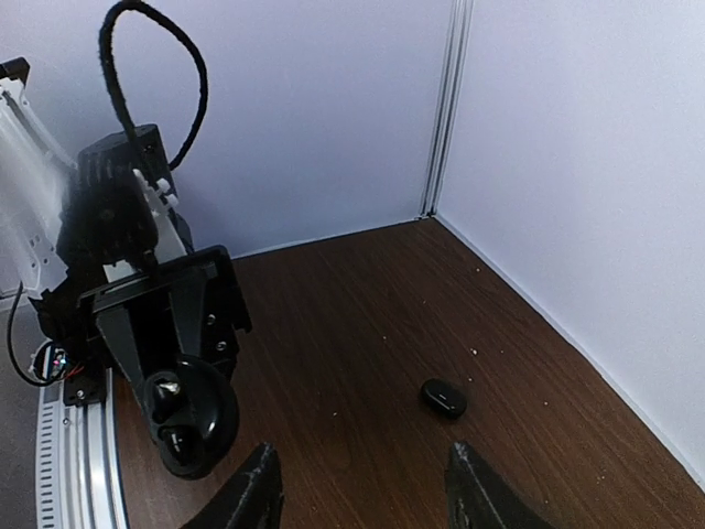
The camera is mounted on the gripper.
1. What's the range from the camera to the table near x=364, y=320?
0.588 m.
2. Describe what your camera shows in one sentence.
A small black rounded object lies on a dark wood-grain surface enclosed by pale walls, with another robot arm and its black gripper on the left and two dark finger tips at the bottom edge.
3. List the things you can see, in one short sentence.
I can see a robot arm with a black gripper, a small black oval object, a dark wood-grain surface, pale walls, metal rails and the tips of two black gripper fingers.
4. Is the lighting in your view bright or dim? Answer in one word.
Dim
